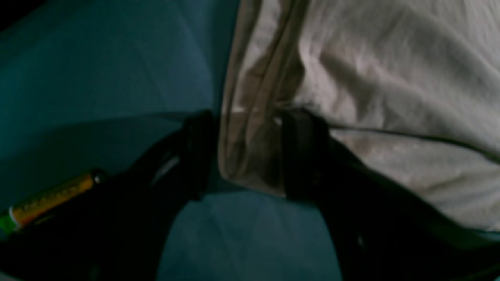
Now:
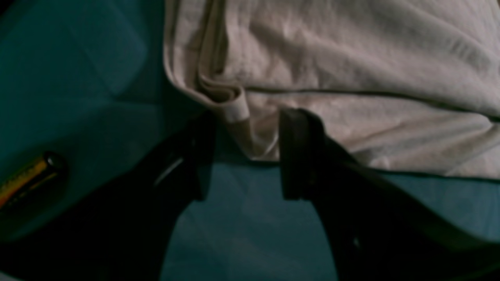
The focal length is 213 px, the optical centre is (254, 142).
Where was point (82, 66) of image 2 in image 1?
[141, 82]
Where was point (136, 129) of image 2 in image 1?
hidden
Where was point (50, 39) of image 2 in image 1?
[114, 50]
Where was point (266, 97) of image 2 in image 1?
hidden
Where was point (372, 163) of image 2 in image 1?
hidden
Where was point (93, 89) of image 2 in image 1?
[148, 107]
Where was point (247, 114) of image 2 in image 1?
hidden
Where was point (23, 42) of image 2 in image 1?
[85, 49]
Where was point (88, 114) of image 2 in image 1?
[139, 132]
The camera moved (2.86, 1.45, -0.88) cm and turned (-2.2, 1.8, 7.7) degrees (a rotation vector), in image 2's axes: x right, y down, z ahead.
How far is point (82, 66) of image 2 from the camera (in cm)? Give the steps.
Match in image 1: (141, 82)
Lens distortion: small
With the camera's turn undone = (141, 82) rotated by (2.2, -1.8, -7.7) degrees = (123, 89)
Disparity in x = 123 − 82 = 41 px
Pixels from centre = 123 − 254 = -131 px
Depth = (focal length × move right − pixels from centre × move ahead) ÷ disparity = (213 × 2.86 − (-131) × (-0.88)) ÷ 41 = (609.18 − 115.28) ÷ 41 = 493.9 ÷ 41 = 12.0 cm
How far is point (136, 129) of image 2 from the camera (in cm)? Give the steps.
Match in image 1: hidden, so can't triangulate
Depth ≈ 12.3 cm
